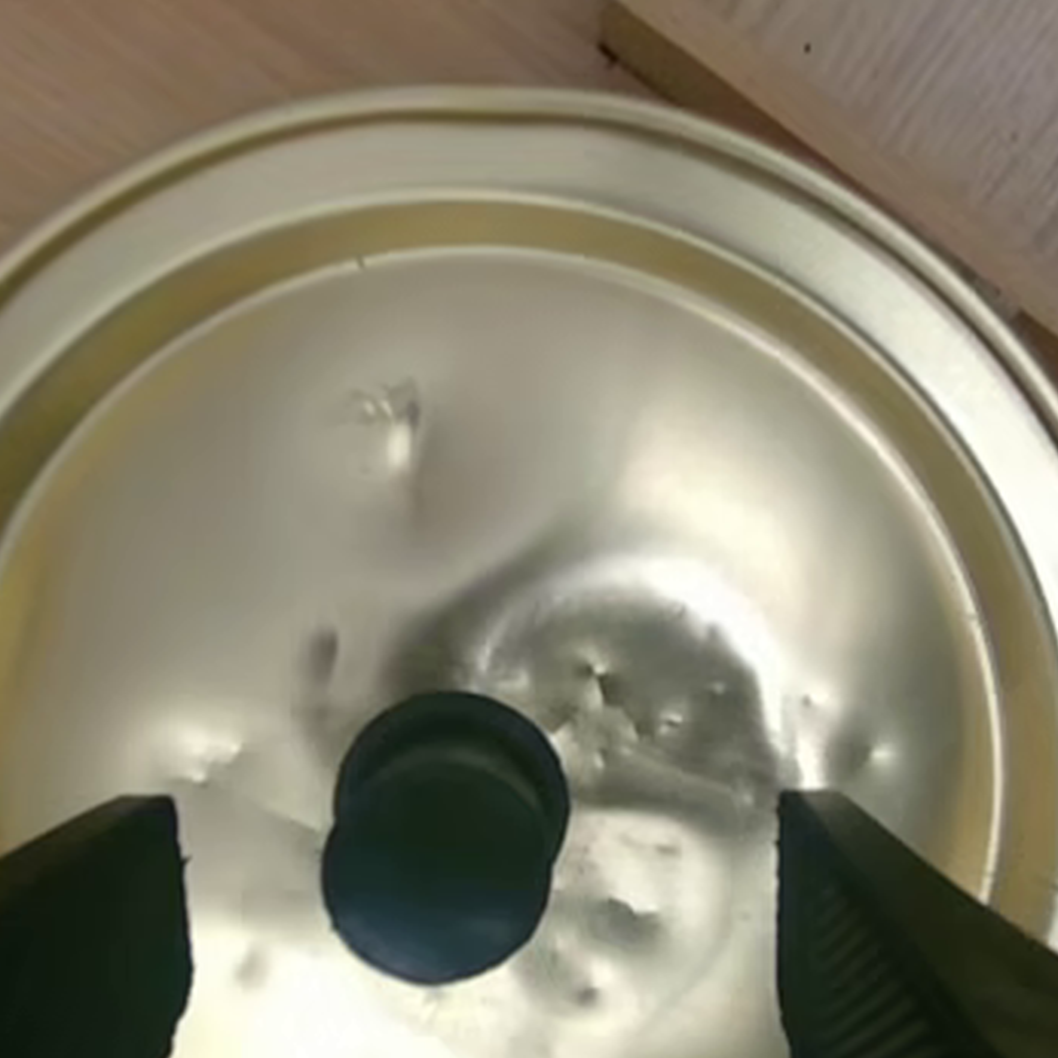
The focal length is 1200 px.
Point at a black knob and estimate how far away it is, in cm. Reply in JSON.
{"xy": [447, 836], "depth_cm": 11.6}
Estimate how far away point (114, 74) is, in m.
0.207
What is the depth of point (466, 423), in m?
0.142
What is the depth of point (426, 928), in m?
0.117
